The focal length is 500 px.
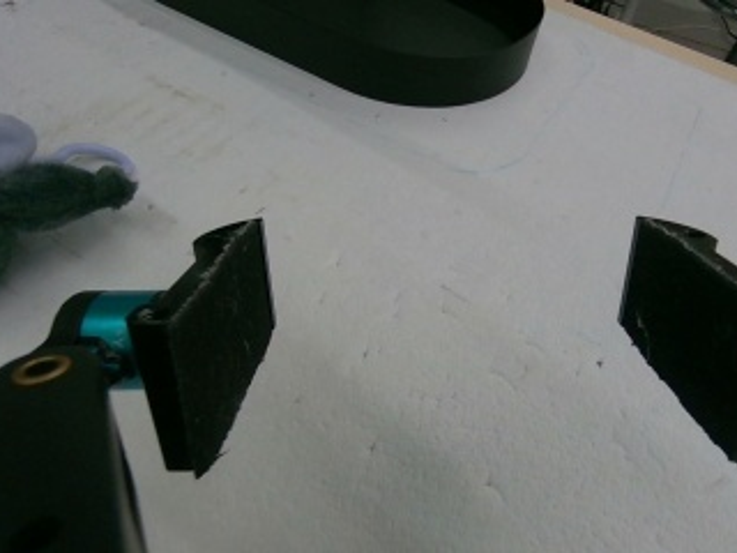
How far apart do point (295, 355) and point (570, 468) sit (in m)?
0.097

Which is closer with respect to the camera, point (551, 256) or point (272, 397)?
point (272, 397)

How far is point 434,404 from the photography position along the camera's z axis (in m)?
0.166

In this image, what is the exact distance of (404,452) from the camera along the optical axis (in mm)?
156

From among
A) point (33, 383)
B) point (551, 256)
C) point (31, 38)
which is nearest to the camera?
point (33, 383)

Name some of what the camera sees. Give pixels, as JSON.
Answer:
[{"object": "black oval tray", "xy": [404, 44]}]

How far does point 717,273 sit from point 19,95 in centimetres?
29.7

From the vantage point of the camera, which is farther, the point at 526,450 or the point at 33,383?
the point at 526,450

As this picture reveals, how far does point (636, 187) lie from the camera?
0.784ft

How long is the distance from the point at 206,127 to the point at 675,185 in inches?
9.24

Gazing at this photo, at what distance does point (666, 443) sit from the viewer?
0.525 ft

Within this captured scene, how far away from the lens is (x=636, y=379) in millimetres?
174

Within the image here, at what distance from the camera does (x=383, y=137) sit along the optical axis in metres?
0.251

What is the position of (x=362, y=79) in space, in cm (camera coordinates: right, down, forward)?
(-0.3, -10.4, 26.4)

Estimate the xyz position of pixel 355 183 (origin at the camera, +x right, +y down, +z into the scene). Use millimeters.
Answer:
(-5, -42, 229)

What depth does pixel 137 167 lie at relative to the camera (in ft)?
0.745

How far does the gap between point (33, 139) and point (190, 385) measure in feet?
0.513

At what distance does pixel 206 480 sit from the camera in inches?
5.86
